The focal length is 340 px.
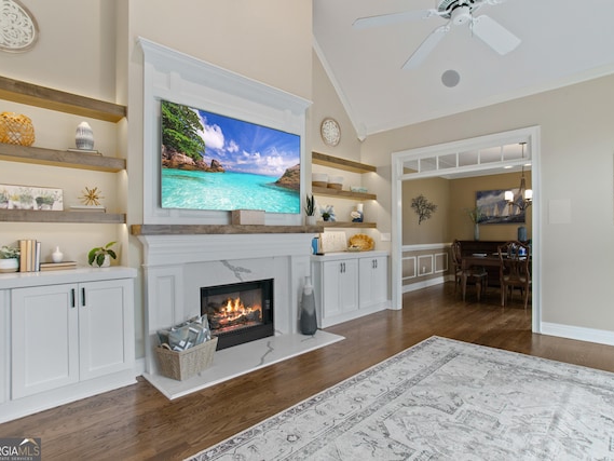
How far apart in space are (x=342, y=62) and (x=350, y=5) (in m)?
0.82

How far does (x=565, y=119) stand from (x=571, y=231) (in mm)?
1301

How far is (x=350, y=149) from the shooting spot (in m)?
5.62

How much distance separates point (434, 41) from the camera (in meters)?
2.55

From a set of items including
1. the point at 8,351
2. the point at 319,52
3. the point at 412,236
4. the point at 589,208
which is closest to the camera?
the point at 8,351

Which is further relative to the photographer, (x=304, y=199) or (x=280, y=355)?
(x=304, y=199)

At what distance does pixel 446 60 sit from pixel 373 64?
99 cm

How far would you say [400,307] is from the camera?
5408 mm

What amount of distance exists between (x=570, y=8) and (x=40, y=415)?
5.76 metres

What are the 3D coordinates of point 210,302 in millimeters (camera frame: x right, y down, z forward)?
(-978, 740, 3495)

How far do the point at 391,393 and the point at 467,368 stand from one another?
90 centimetres

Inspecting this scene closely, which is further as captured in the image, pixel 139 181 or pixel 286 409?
pixel 139 181

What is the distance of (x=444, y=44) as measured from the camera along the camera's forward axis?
4179 millimetres

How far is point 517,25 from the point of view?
11.9ft

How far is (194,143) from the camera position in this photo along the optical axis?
10.6ft

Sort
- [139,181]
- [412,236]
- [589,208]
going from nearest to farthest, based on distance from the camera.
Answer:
[139,181] < [589,208] < [412,236]

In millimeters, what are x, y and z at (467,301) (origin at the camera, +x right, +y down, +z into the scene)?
(2832, 1252, 5867)

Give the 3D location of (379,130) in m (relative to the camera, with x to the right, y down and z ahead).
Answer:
(1.21, -1.67, 5.59)

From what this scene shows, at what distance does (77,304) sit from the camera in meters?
2.57

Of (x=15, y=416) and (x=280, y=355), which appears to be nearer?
(x=15, y=416)

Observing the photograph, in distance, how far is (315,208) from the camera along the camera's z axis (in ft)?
14.9

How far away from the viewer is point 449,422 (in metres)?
2.15

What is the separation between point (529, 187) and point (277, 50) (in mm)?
6484
